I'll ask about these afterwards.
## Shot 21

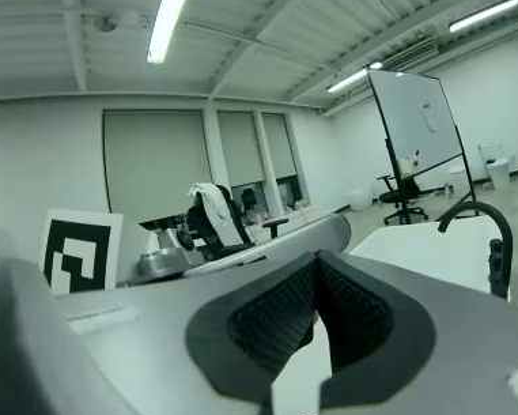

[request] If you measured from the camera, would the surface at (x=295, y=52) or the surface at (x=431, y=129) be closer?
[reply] The surface at (x=431, y=129).
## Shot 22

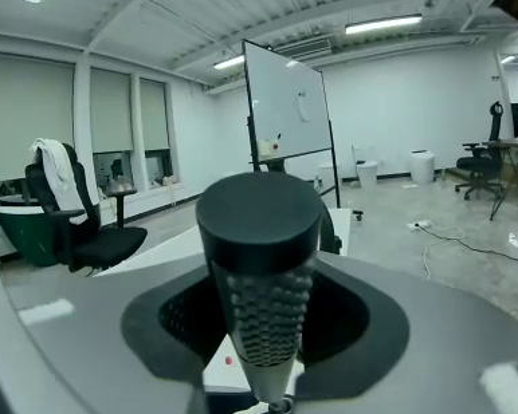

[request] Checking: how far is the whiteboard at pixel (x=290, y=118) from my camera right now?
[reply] 5.0 ft.
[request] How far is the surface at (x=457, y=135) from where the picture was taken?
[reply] 8.8 ft.
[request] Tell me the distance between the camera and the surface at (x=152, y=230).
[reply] 9.4 ft.
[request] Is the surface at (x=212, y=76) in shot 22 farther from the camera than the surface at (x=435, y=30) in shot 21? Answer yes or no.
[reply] Yes.
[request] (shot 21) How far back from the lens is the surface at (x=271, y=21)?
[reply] 5.3 ft.
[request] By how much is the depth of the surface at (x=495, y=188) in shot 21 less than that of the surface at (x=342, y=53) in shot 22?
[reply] 3.1 ft.
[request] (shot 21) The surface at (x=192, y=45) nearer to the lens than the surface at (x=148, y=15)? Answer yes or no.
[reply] No.
